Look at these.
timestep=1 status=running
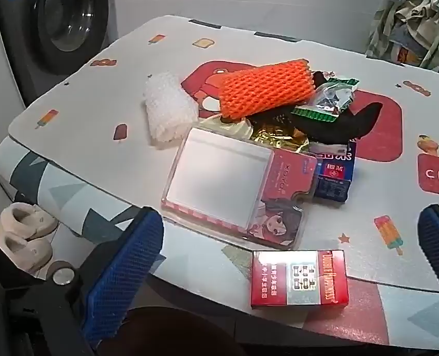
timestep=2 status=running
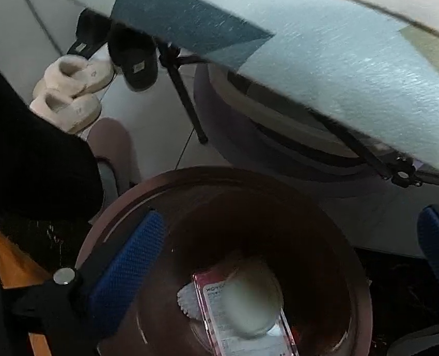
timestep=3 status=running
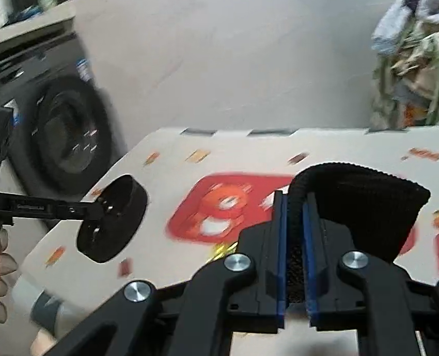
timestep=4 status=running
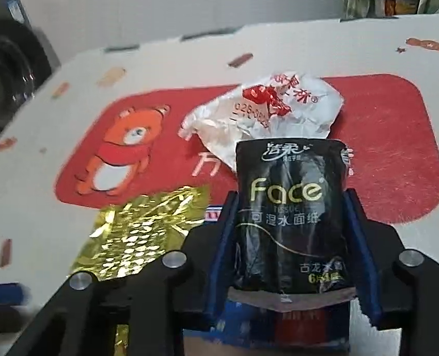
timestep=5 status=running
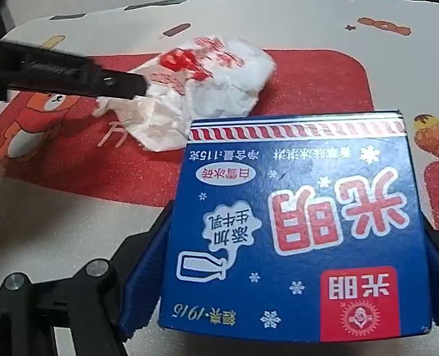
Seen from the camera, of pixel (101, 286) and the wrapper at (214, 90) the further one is the wrapper at (214, 90).
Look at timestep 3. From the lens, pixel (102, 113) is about 137 centimeters away.
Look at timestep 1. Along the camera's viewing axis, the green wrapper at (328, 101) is 35 centimeters out.
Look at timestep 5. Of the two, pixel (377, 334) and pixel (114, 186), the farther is pixel (114, 186).
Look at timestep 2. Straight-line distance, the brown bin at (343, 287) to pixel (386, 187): 42 centimeters.
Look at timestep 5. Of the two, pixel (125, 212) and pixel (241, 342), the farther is pixel (125, 212).
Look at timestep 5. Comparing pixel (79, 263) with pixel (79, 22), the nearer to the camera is pixel (79, 263).
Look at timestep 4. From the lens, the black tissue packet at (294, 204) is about 11 centimeters away.
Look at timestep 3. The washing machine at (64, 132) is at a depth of 128 centimeters.
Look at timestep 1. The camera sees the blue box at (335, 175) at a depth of 33 centimeters.
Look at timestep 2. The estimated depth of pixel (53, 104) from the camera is 75 centimeters.
